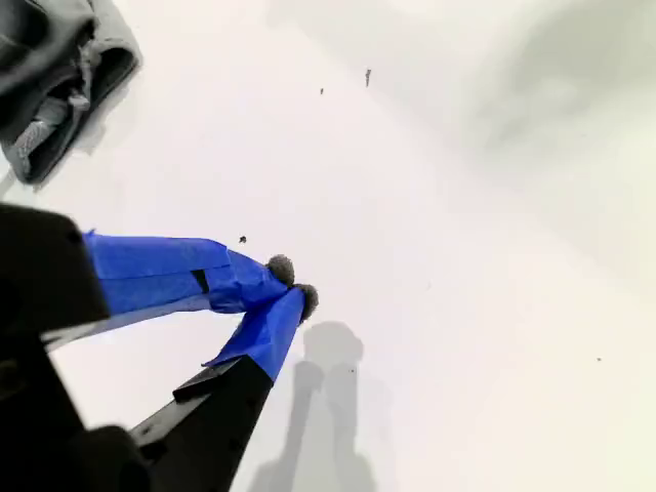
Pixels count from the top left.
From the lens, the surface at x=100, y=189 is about 26 centimeters away.
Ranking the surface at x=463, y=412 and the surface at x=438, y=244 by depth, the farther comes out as the surface at x=438, y=244.
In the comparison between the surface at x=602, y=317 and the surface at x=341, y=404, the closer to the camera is the surface at x=602, y=317.
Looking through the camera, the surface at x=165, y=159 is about 24 centimeters away.
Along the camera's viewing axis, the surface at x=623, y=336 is 12 centimeters out.
